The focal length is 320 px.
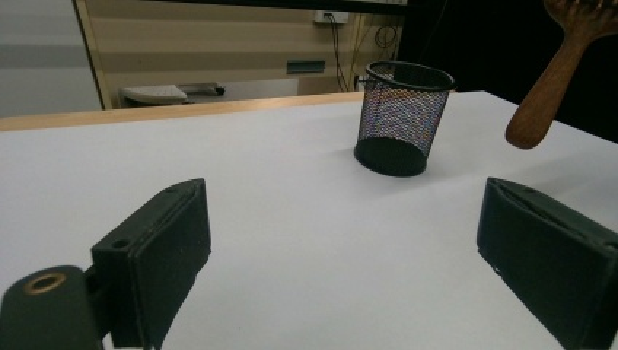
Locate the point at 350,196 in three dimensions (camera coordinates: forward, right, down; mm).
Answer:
(297, 38, 20)

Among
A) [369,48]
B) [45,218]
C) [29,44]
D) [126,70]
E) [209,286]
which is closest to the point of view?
[209,286]

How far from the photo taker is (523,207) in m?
0.077

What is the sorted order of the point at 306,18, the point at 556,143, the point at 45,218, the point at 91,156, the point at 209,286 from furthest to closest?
1. the point at 306,18
2. the point at 556,143
3. the point at 91,156
4. the point at 45,218
5. the point at 209,286

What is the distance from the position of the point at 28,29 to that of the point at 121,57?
26.7 centimetres

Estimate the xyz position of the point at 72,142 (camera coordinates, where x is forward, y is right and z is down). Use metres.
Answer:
(0.327, -0.247, -0.034)

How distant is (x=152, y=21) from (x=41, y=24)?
33.4 centimetres

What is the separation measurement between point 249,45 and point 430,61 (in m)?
0.815

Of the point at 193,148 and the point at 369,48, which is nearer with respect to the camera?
the point at 193,148

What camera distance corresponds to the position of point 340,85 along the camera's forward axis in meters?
1.700

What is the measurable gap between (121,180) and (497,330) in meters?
0.310

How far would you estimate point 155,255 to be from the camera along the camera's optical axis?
0.067 m

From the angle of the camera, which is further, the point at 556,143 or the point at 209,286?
the point at 556,143

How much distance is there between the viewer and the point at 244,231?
24.3cm

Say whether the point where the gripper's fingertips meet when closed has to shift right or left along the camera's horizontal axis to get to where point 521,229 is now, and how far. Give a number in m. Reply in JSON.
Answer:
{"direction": "right", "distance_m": 0.042}

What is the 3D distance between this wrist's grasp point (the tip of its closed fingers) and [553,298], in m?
0.066

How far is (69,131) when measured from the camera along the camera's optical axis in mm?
343

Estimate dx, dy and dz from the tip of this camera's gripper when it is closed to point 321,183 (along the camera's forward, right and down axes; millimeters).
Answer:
(195, 2, 0)

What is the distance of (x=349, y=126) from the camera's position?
1.422 feet

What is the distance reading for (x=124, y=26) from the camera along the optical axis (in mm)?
1156

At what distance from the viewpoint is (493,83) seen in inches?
44.23

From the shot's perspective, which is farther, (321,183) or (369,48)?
(369,48)

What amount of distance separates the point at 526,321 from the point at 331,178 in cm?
18.8

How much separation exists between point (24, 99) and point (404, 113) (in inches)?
53.70

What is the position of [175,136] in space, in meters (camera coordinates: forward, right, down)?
(0.360, -0.153, -0.044)

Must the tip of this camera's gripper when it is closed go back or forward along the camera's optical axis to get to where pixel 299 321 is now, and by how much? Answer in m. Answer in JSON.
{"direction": "forward", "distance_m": 0.071}

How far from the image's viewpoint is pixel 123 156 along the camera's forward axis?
0.313 metres
